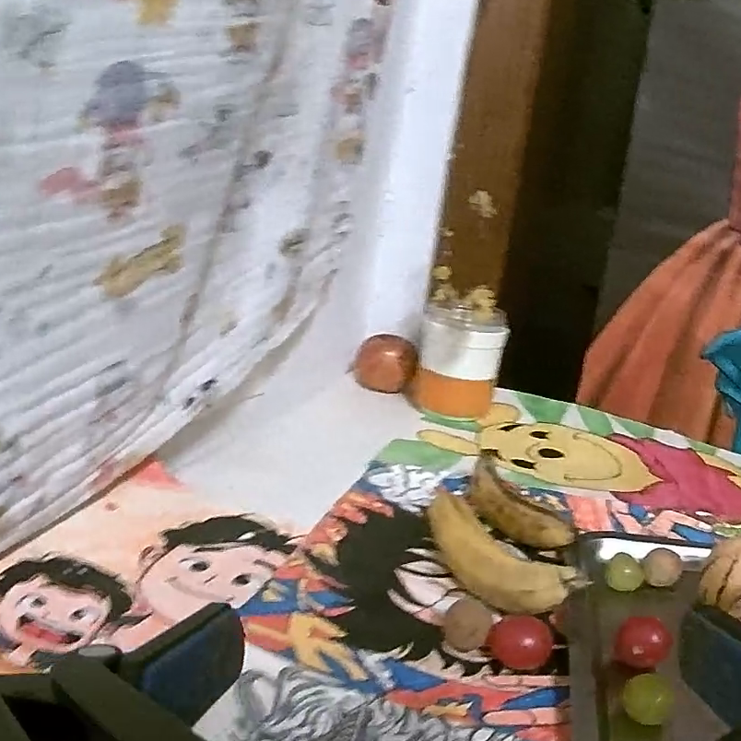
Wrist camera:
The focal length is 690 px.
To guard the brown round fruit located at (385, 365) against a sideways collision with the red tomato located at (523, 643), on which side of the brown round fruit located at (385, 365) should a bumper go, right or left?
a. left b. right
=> b. right
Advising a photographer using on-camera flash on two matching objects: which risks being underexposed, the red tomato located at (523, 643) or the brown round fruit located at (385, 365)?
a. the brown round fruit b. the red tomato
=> a. the brown round fruit
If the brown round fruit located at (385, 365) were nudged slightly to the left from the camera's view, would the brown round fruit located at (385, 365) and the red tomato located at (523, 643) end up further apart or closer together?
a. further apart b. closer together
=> a. further apart
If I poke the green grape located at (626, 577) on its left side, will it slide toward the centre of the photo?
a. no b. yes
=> a. no
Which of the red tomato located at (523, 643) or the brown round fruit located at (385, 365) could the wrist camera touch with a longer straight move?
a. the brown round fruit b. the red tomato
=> a. the brown round fruit
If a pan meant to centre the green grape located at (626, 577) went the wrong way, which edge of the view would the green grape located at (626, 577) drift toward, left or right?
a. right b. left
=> a. right
